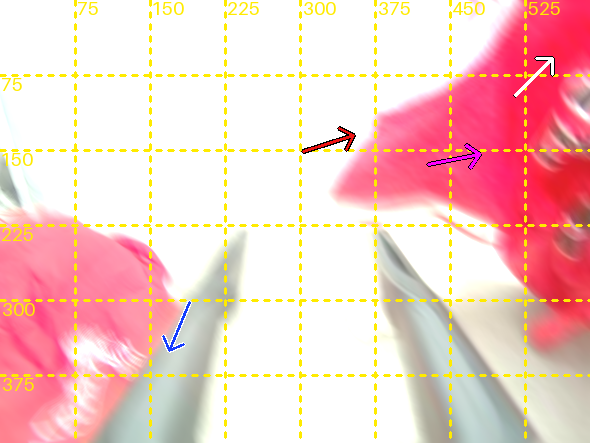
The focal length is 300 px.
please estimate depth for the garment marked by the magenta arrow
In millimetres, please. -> 158
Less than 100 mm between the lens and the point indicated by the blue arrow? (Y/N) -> Y
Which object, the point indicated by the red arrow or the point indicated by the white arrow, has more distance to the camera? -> point indicated by the red arrow
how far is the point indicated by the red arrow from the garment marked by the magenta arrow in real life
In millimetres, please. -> 511
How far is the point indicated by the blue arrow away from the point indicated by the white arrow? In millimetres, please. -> 198
